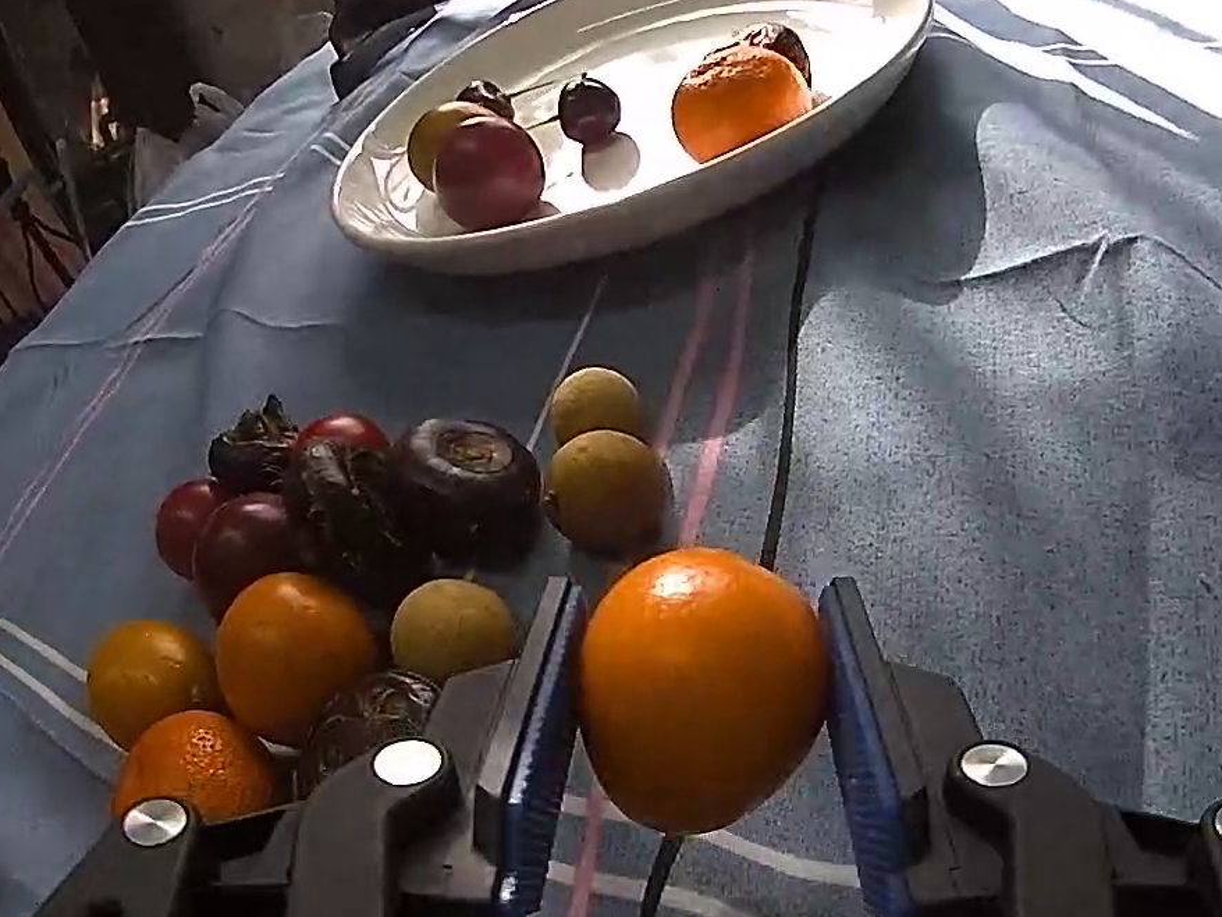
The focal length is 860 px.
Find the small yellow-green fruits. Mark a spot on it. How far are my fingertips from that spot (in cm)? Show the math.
Where the fingertips would meet: at (711, 623), depth ≈ 12.9 cm
Small yellow-green fruits: at (610, 491), depth ≈ 18.1 cm
Forward = object depth - fingertip depth = 18.1 - 12.9 = 5.2 cm
Right of the fingertips ≈ -2.1 cm
Down from the fingertips ≈ -1.4 cm
Straight-line distance = √(forward² + right² + down²) = √(5.2² + (-2.1)² + (-1.4)²) = 5.8 cm
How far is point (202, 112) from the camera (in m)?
1.230
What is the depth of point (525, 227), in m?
0.242
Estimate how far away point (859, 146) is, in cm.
27.0
